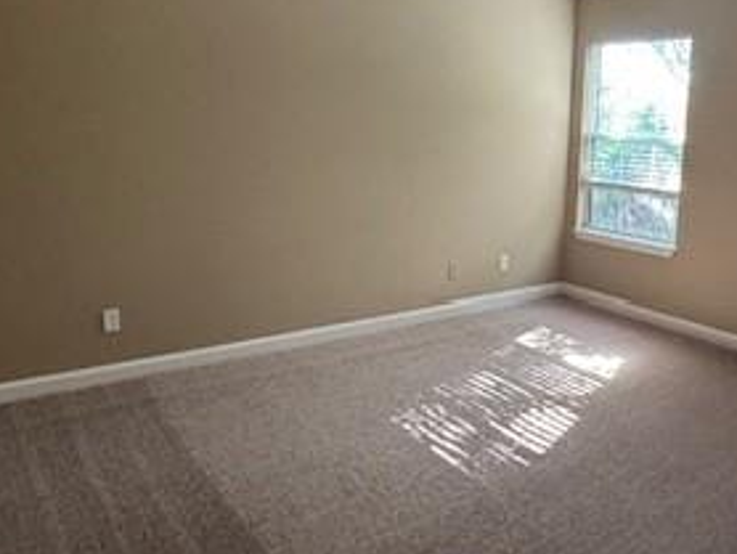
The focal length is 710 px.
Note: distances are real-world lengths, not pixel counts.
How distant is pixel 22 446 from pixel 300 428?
119 cm

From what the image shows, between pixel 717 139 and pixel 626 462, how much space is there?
2.37 metres

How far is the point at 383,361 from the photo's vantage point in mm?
4205

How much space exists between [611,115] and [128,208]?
3.46 metres

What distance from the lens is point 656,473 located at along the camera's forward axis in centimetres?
299

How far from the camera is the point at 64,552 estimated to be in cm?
253

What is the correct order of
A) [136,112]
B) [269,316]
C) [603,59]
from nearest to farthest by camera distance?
[136,112], [269,316], [603,59]

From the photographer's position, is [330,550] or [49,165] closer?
[330,550]

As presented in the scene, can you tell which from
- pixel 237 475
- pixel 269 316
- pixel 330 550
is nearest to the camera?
pixel 330 550

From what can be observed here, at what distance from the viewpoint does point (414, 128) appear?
179 inches

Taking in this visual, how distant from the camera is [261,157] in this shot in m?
4.03

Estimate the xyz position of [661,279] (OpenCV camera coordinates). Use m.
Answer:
(2.02, 0.00, 4.85)

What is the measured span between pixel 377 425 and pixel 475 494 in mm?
699

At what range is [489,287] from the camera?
5.23 m

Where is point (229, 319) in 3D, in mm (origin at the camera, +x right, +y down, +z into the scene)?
(-784, 218, 4166)

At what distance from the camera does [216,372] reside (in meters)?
4.04

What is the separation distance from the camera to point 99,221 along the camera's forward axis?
367cm

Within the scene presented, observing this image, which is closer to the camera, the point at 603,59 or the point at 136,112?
the point at 136,112

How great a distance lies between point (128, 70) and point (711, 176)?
3.54 metres

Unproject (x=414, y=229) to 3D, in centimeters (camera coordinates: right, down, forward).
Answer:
(32, -34, 473)

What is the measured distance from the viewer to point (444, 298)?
4995 millimetres

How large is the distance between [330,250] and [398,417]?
50.6 inches

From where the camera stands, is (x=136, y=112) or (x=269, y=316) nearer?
(x=136, y=112)
